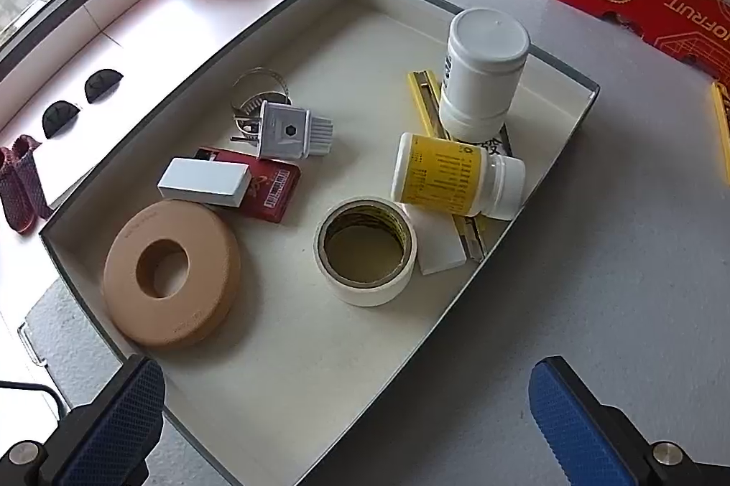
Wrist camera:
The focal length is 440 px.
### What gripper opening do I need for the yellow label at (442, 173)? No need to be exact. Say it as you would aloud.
three centimetres

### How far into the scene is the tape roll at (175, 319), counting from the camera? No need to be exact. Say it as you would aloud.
twenty-one centimetres

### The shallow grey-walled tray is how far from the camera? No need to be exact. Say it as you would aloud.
twenty-one centimetres

